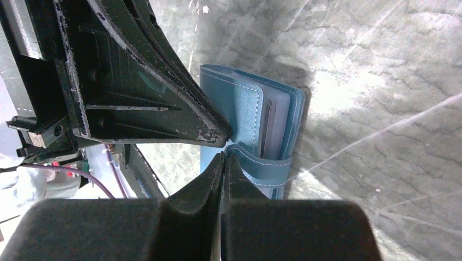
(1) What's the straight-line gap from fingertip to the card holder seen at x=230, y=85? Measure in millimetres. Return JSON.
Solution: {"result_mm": 46}
